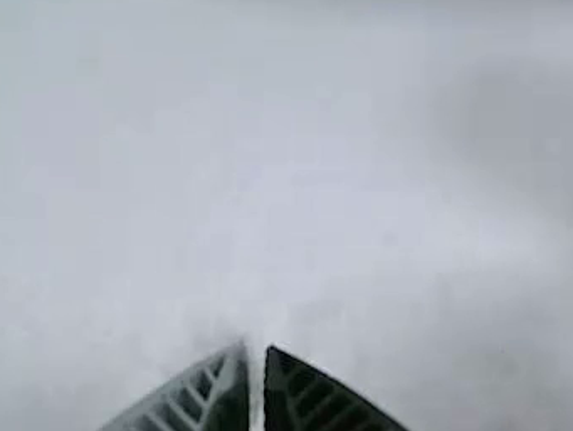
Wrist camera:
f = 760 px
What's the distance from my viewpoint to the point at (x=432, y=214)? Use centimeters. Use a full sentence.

The range from the camera to the point at (x=432, y=214) is 28.0 cm.

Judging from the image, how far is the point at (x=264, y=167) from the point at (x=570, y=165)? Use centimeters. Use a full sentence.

The direct distance between the point at (x=264, y=167) and the point at (x=570, y=165) works out to 11.8 cm.

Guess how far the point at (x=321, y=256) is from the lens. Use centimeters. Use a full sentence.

From the viewpoint of this photo, the point at (x=321, y=256) is 27.2 cm away.

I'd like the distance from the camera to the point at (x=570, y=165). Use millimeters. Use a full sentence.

From the lens, the point at (x=570, y=165) is about 290 mm away.

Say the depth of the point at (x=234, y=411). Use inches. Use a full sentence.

The range from the camera to the point at (x=234, y=411) is 4.9 in.

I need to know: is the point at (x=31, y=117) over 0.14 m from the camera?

yep

